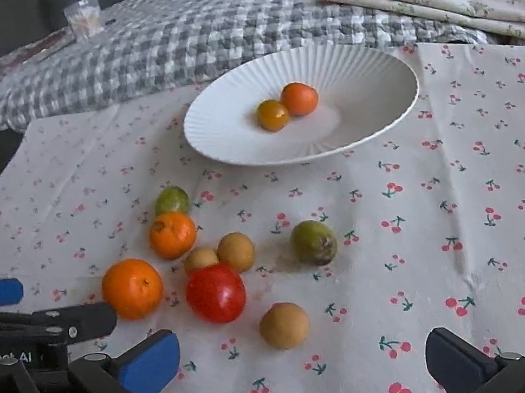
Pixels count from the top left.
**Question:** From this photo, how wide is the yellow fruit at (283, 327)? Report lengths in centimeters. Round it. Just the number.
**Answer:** 3

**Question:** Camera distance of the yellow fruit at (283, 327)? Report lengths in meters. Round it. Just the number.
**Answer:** 0.22

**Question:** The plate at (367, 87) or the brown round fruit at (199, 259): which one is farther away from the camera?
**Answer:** plate

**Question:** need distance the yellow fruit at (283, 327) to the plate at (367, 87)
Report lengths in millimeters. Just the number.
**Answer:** 254

